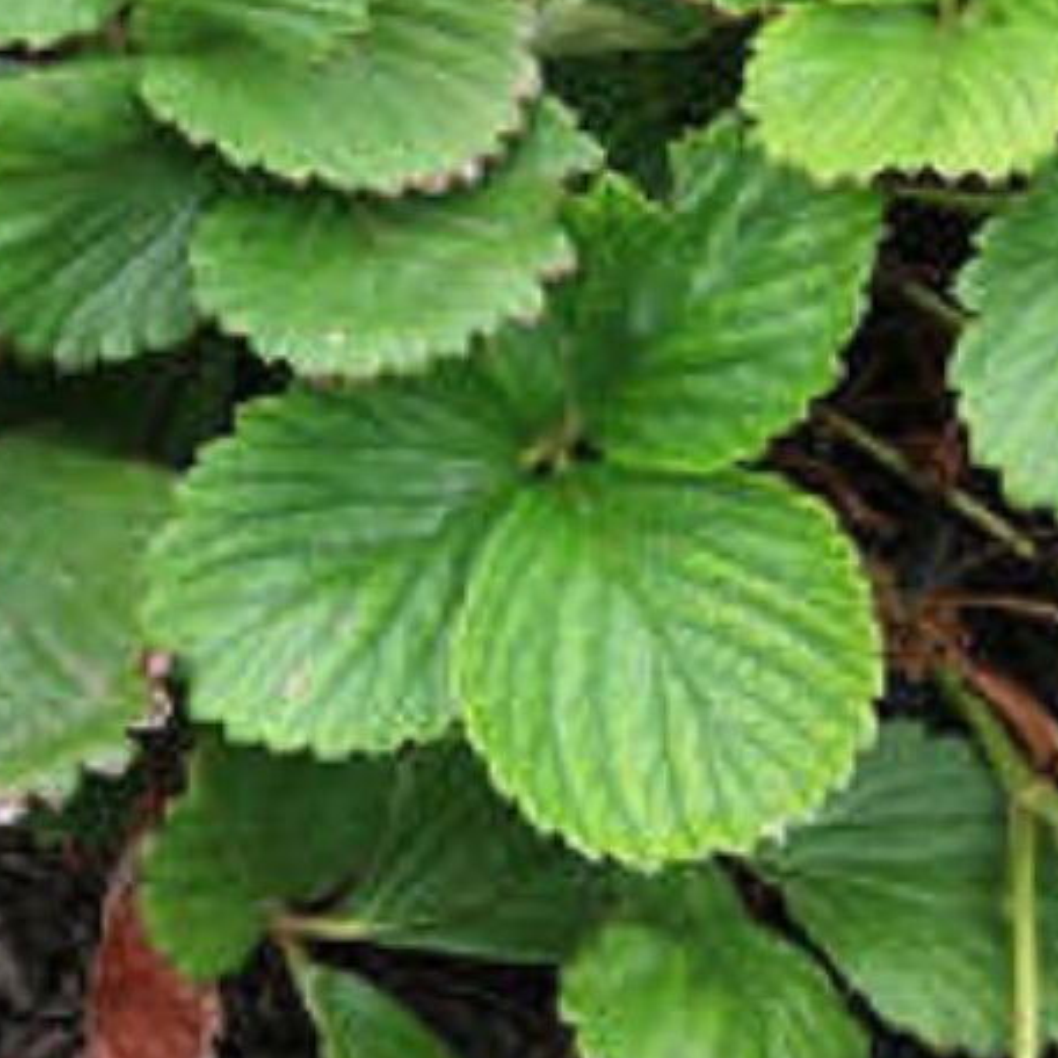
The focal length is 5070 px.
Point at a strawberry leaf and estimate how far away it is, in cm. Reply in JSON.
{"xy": [664, 660], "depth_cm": 68.2}
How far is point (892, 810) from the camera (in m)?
0.761
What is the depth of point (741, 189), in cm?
70.3
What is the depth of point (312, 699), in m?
0.678
